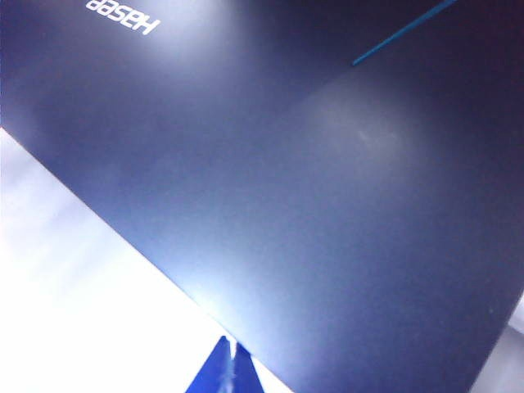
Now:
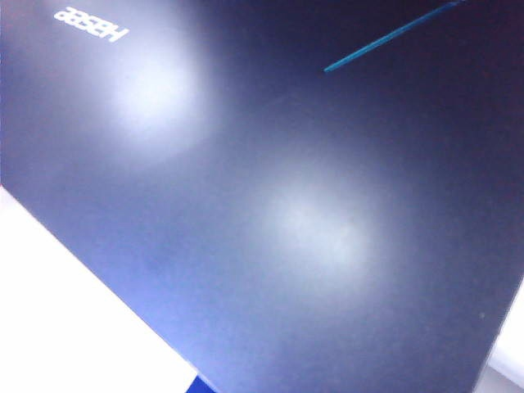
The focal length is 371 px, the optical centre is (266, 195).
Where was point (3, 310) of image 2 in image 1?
[19, 277]
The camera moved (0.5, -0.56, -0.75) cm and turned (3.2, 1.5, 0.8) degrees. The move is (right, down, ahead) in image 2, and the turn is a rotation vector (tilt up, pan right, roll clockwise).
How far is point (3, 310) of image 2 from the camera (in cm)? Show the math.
Same point in image 1: (19, 277)
Lens distortion: small
Corrected for the turn = (19, 277) rotated by (-3.2, -1.5, -0.8) degrees = (2, 304)
Disparity in y = 304 - 310 = -6 px, too small to triangulate
Depth by eye ~ 21.1 cm
